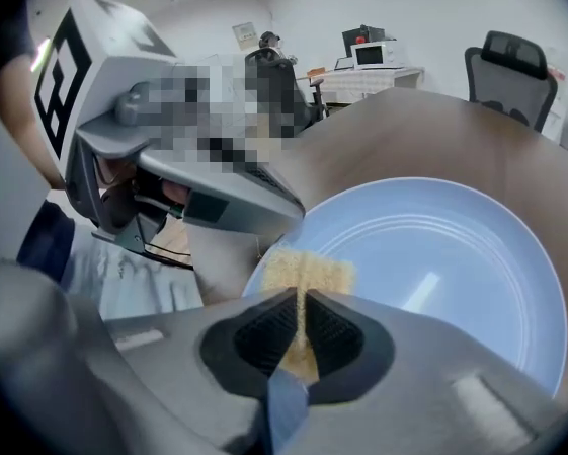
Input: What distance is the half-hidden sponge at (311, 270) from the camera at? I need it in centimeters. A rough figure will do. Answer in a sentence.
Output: It's roughly 13 cm from the lens.
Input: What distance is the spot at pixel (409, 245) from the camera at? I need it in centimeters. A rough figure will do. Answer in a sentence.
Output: It's roughly 11 cm from the lens.
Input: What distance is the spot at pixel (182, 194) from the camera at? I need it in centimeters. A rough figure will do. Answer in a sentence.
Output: It's roughly 7 cm from the lens.
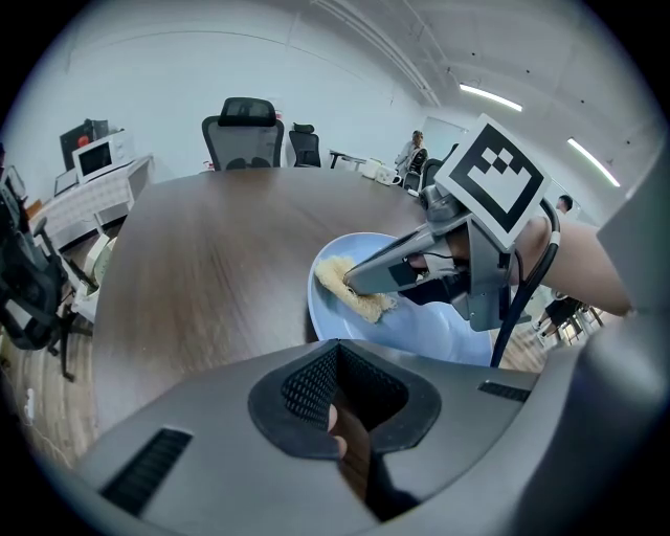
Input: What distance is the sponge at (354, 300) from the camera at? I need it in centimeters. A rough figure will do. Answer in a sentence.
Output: It's roughly 16 cm from the lens.
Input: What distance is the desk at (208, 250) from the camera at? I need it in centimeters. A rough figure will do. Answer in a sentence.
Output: It's roughly 19 cm from the lens.
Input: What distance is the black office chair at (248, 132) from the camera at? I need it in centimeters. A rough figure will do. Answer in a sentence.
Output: It's roughly 77 cm from the lens.
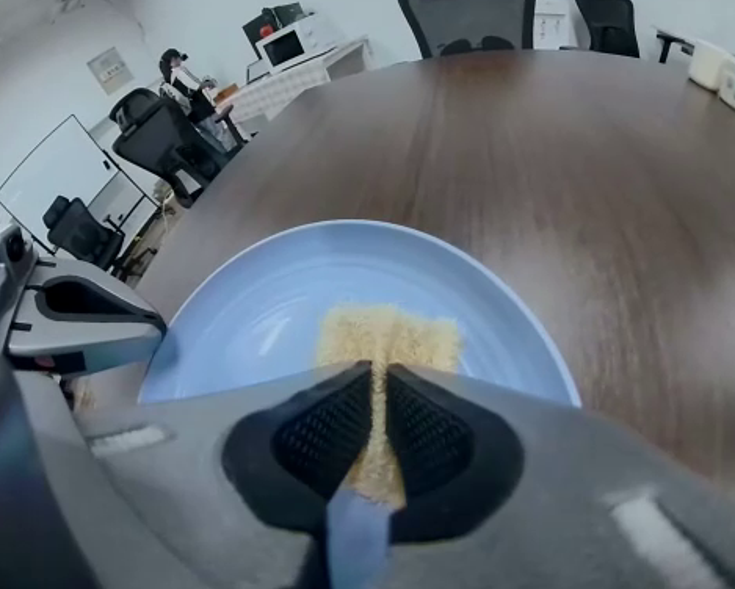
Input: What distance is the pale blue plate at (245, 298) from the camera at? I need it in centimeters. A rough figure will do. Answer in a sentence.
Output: It's roughly 17 cm from the lens.
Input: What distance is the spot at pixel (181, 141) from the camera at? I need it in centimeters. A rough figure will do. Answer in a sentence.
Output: It's roughly 95 cm from the lens.
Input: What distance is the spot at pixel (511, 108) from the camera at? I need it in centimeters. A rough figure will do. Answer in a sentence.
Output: It's roughly 21 cm from the lens.
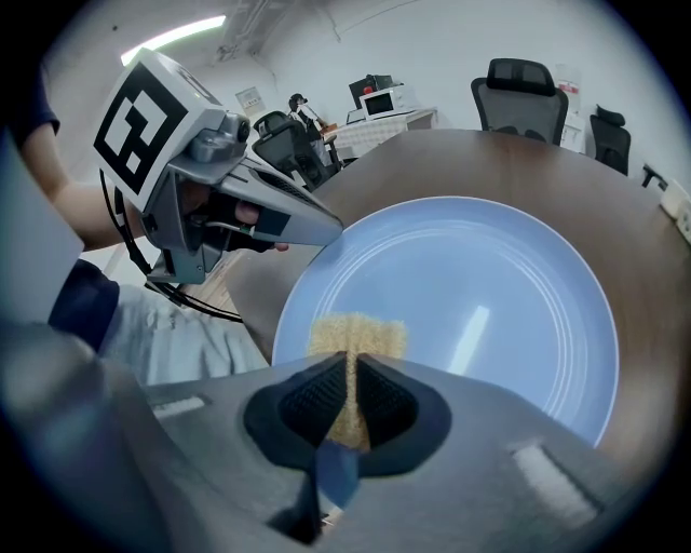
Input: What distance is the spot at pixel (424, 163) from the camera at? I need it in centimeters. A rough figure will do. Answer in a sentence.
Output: It's roughly 29 cm from the lens.
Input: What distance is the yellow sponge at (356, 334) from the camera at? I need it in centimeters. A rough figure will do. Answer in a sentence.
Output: It's roughly 12 cm from the lens.
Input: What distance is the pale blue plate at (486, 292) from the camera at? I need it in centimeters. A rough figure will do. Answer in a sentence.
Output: It's roughly 11 cm from the lens.
